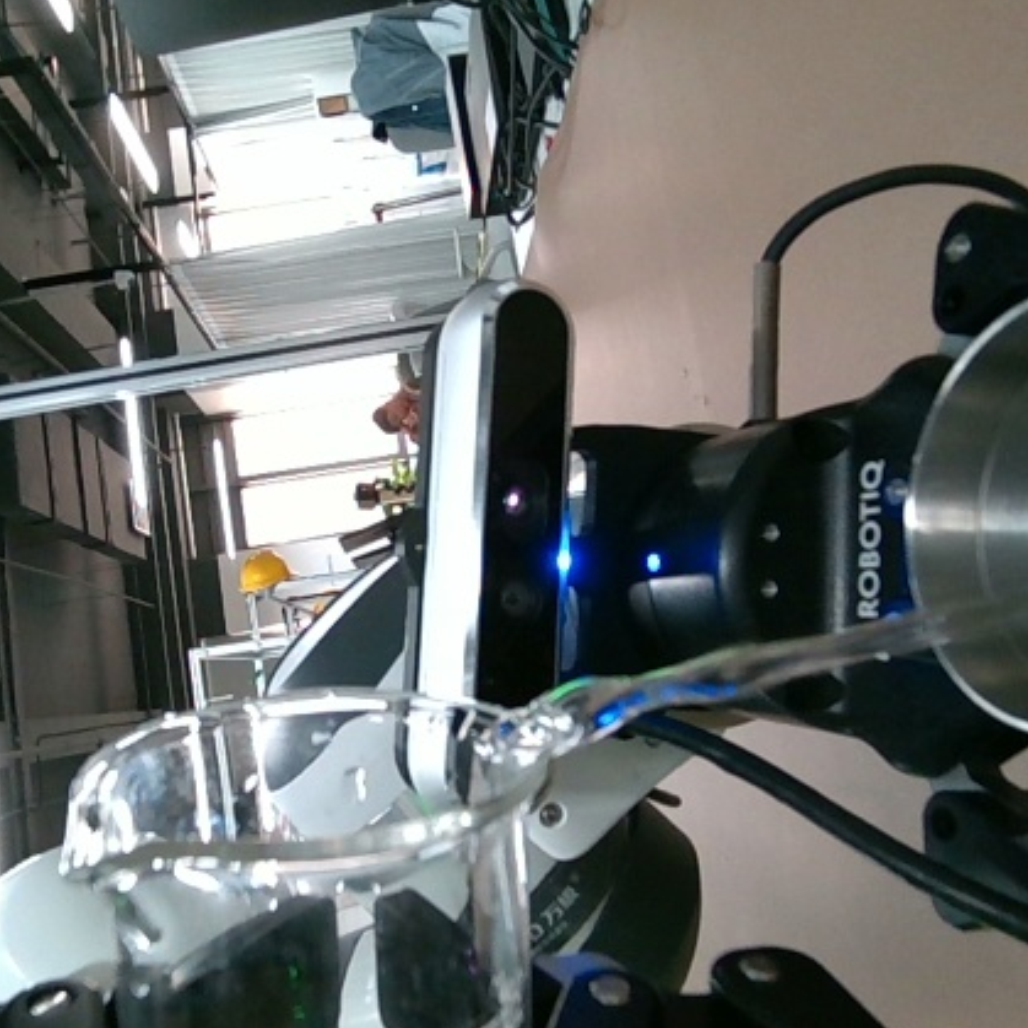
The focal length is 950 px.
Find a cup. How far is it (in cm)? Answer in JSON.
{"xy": [327, 918], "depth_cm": 9.8}
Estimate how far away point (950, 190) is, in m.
0.375
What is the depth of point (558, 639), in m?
0.228
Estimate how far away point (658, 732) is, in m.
0.214
